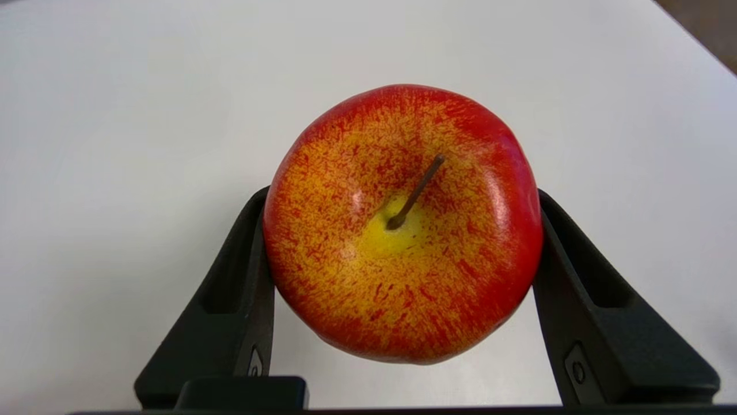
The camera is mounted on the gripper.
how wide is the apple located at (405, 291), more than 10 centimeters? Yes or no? No
